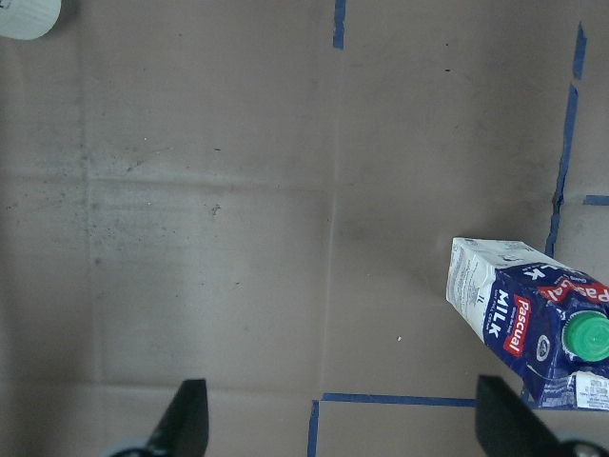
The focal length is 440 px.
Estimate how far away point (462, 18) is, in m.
0.419
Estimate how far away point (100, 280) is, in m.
0.469
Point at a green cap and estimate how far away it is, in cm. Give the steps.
Pixel: (586, 328)
Opposite edges: (585, 311), (585, 360)
Size in the image = 360 − 311 = 49 px
Physical size ≈ 3.1 cm
Distance = focal length × physical size ÷ size in the image = 440 × 3.1 ÷ 49 = 27.8 cm
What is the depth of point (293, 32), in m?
0.421
